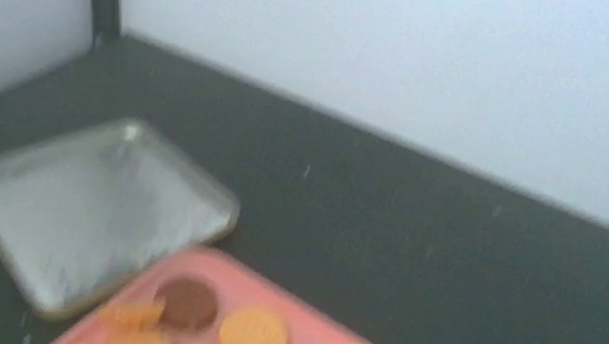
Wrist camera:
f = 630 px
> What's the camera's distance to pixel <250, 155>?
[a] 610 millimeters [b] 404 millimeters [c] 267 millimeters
[a]
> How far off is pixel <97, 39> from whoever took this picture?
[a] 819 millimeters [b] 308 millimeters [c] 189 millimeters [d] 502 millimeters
[a]
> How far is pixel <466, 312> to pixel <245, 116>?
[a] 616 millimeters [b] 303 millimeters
[b]
